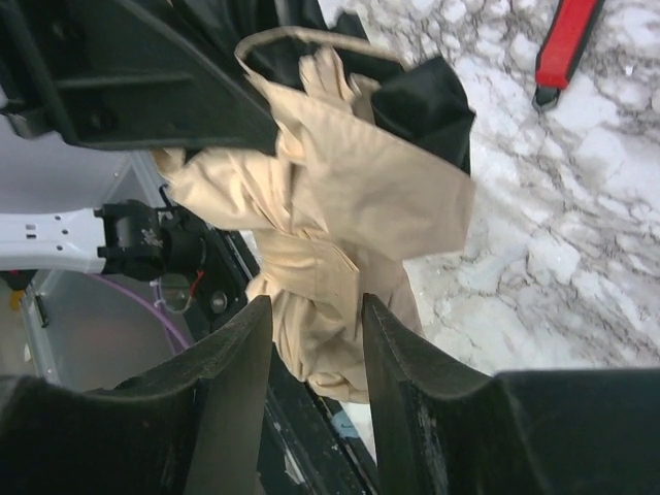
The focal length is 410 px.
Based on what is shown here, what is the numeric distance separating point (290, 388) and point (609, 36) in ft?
1.52

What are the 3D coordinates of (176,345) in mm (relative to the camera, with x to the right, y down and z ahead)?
(-230, 142, 595)

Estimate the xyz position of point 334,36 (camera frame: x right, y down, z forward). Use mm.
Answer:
(1, -60, 114)

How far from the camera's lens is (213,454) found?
72 millimetres

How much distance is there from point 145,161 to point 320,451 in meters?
0.54

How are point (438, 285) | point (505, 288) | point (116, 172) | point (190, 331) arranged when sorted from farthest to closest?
1. point (116, 172)
2. point (190, 331)
3. point (438, 285)
4. point (505, 288)

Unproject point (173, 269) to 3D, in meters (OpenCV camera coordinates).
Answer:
(-0.212, 0.027, 0.538)

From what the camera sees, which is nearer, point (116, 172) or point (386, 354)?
point (386, 354)

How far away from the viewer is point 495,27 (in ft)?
1.26

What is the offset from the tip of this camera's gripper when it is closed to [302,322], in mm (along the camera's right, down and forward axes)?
(-6, 10, 16)

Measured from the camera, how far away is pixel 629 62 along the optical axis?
1.053 feet

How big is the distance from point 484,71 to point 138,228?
408 millimetres

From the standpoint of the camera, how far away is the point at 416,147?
4.37 inches

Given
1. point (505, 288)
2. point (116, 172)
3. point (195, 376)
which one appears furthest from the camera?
point (116, 172)

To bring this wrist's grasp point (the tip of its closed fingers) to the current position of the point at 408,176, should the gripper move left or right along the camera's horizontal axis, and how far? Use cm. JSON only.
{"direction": "right", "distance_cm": 2.8}

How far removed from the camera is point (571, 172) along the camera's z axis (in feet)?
1.10

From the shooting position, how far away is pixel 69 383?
760 mm

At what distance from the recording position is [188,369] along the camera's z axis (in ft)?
0.27

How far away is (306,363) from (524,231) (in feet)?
0.85

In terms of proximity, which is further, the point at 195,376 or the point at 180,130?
the point at 180,130

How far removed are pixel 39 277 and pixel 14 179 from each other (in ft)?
0.97

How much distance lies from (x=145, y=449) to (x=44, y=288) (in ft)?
3.27

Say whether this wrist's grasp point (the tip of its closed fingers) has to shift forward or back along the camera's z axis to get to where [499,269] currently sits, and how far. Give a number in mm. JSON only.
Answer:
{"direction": "forward", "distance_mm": 211}

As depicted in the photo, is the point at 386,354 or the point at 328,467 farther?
the point at 328,467

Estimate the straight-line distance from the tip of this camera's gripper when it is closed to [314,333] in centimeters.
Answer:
2.2

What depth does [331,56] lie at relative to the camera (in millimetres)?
110

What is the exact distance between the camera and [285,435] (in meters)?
0.47
